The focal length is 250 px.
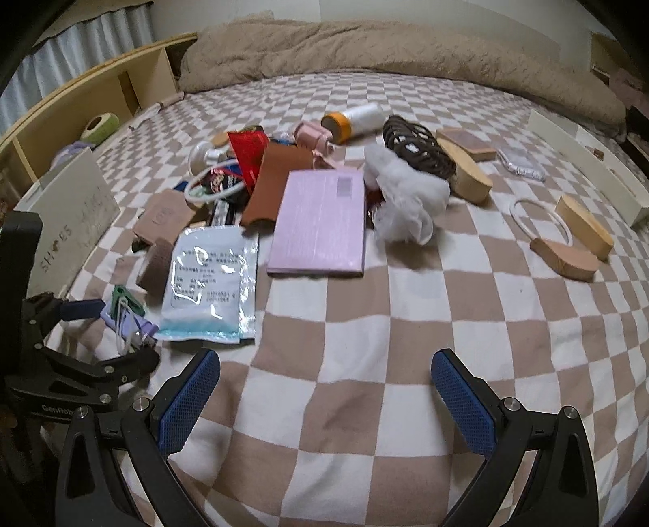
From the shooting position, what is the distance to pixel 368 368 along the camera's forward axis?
12.5 cm

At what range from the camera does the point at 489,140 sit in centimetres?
28.5

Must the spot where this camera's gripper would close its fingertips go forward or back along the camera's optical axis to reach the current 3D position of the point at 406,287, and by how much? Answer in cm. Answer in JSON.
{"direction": "forward", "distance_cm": 2.2}

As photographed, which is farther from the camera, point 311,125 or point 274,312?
point 311,125

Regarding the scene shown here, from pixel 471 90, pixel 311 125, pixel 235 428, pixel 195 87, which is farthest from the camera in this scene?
pixel 195 87

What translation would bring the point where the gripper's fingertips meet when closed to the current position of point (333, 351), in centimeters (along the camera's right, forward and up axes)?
(0.2, 0.4, -0.3)

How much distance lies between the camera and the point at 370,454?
9.6 cm

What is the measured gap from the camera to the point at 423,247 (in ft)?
0.550

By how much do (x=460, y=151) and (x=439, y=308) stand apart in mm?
190

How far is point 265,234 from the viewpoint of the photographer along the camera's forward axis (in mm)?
195

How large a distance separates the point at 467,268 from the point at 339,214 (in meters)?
0.099

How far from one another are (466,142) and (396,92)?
28.3 centimetres

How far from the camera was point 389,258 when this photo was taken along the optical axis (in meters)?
0.165

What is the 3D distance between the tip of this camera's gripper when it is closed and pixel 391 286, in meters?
0.055

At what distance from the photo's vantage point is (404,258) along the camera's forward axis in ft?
0.537

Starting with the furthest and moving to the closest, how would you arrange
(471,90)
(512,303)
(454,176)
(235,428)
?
(471,90), (454,176), (512,303), (235,428)

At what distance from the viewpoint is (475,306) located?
0.137 m

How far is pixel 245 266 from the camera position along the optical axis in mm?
173

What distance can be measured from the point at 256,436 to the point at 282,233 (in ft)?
0.438

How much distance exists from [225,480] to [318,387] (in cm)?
7.5

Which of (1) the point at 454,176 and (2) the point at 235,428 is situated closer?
(2) the point at 235,428

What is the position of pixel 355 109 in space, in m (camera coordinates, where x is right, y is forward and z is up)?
(0.038, 0.272, 0.222)

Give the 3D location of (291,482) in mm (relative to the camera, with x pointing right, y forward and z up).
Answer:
(-17, 90, -97)

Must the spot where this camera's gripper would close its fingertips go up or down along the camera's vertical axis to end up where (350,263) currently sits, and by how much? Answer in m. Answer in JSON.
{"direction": "up", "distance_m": 0.046}

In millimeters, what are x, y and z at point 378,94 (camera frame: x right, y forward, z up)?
(108, 414, 389)

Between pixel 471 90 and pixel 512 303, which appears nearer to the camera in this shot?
pixel 512 303

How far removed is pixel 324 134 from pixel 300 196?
9.2cm
